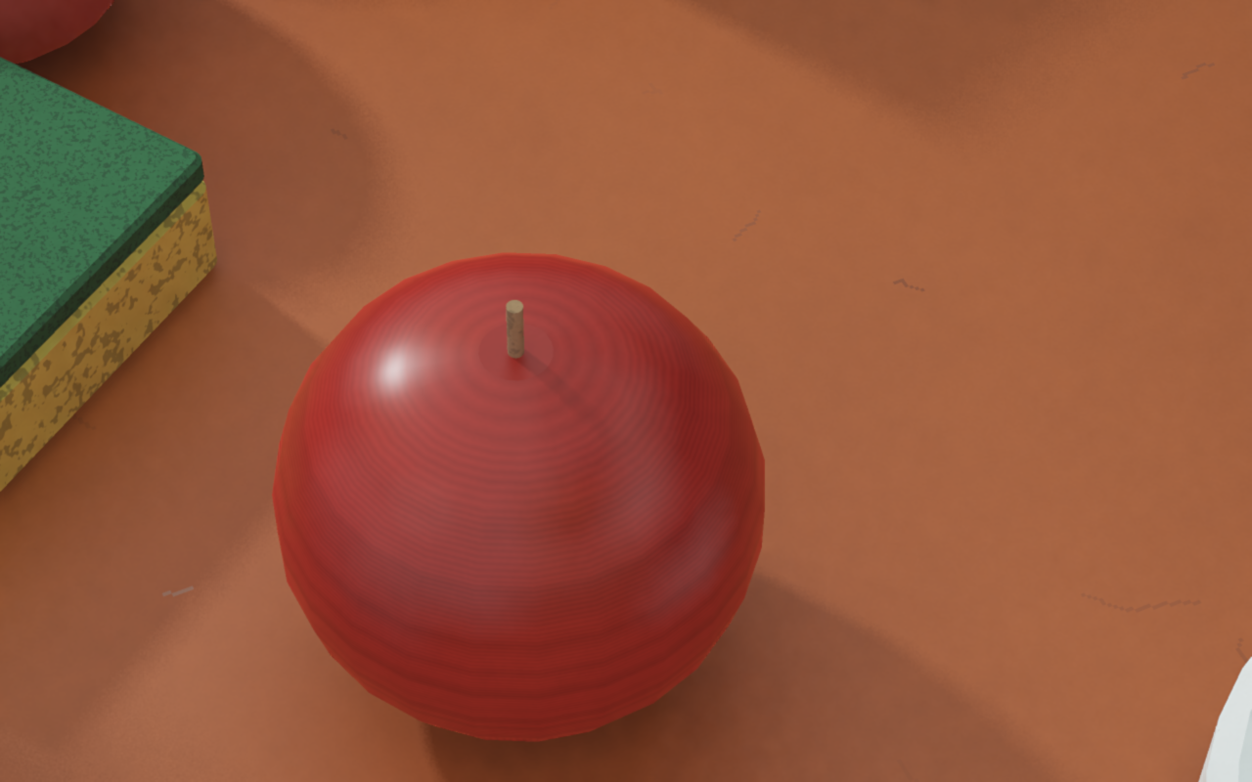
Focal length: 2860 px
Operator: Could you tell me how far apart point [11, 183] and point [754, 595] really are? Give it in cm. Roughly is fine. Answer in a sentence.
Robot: It comes to 15 centimeters.
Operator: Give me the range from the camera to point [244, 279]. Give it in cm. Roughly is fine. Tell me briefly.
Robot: 52 centimeters from the camera.
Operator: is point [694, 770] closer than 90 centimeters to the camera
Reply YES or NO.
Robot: YES
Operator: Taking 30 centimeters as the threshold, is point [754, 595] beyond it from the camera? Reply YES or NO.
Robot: YES
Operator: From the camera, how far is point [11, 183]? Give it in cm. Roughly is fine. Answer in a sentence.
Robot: Point [11, 183] sits about 50 centimeters away.
